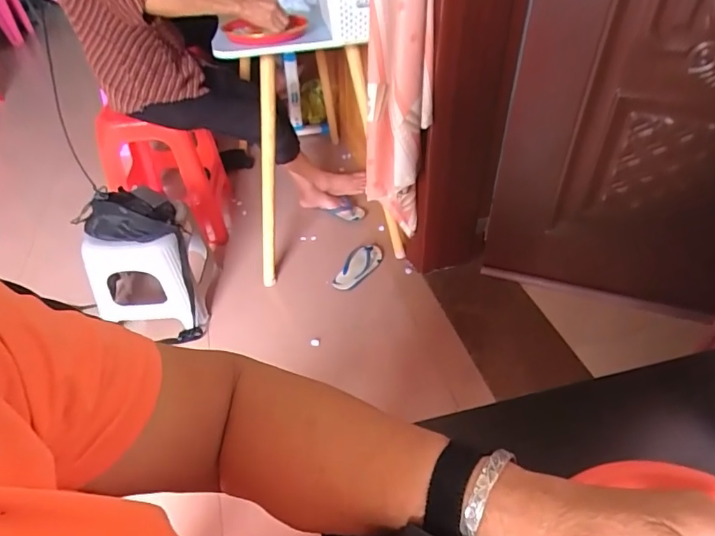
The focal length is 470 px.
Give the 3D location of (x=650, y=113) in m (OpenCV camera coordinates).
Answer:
(0.685, -0.361, 1.108)

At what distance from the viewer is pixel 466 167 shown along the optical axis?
143.2 centimetres

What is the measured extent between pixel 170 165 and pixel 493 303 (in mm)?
1324

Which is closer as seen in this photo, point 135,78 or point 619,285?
point 135,78

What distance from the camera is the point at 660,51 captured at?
1.01 metres

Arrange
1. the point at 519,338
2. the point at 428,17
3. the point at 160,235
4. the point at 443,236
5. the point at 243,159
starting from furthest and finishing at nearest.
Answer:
the point at 243,159 → the point at 443,236 → the point at 519,338 → the point at 160,235 → the point at 428,17

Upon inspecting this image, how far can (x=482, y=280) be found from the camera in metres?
1.51

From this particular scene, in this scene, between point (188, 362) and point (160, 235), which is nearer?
point (188, 362)

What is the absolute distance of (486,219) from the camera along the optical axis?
1568 mm

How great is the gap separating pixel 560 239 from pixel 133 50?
1312 millimetres

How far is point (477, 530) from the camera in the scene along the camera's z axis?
0.769ft

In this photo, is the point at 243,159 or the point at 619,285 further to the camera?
the point at 243,159

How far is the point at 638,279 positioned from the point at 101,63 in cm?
165.4

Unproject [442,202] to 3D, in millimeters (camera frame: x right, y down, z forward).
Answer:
(262, -202, 1466)

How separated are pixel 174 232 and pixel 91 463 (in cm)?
109.8

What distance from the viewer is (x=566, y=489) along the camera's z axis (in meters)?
0.23

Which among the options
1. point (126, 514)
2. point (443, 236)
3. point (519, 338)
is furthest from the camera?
point (443, 236)

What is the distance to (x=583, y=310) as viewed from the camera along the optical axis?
5.050 feet

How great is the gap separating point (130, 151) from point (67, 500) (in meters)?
1.78

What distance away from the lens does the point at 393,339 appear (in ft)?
5.10

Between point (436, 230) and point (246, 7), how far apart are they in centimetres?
83.6

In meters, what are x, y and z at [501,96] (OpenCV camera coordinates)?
(0.398, -0.473, 1.309)

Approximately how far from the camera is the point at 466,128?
133.8cm
